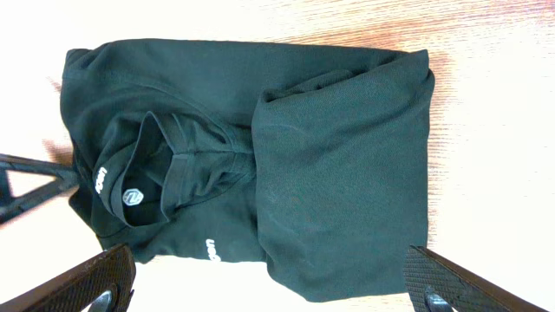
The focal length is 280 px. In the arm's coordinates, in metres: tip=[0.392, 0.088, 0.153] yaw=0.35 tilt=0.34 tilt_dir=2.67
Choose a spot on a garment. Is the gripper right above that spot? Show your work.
Garment: pixel (263, 191)
Going straight down, the gripper lands at: (313, 174)
Error right in the image ≈ -0.040 m
Error up in the image ≈ -0.016 m
Image right, in the arm's axes = (cos(yaw), sin(yaw)) = (cos(0.35), sin(0.35)) = (0.939, 0.343)
Image up, in the arm's axes = (-sin(yaw), cos(yaw)) = (-0.343, 0.939)
Move = error right * image right + error up * image up = -0.040 * (0.939, 0.343) + (-0.016) * (-0.343, 0.939) = (-0.032, -0.029) m
Target = tip + move = (0.392, 0.088) + (-0.032, -0.029) = (0.360, 0.059) m
Distance to move = sqrt((-0.032)^2 + (-0.029)^2) = 0.043 m
Lined up (within 0.02 m)? 0.043 >= 0.02, so no
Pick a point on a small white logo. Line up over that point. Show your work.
Small white logo: pixel (132, 198)
Going straight down, the gripper lands at: (313, 174)
Error right in the image ≈ -0.171 m
Error up in the image ≈ -0.037 m
Image right, in the arm's axes = (cos(yaw), sin(yaw)) = (cos(0.35), sin(0.35)) = (0.939, 0.343)
Image up, in the arm's axes = (-sin(yaw), cos(yaw)) = (-0.343, 0.939)
Move = error right * image right + error up * image up = -0.171 * (0.939, 0.343) + (-0.037) * (-0.343, 0.939) = (-0.148, -0.093) m
Target = tip + move = (0.392, 0.088) + (-0.148, -0.093) = (0.244, -0.005) m
Distance to move = sqrt((-0.148)^2 + (-0.093)^2) = 0.175 m
Lined up before moving (within 0.02 m)? 0.175 >= 0.02, so no
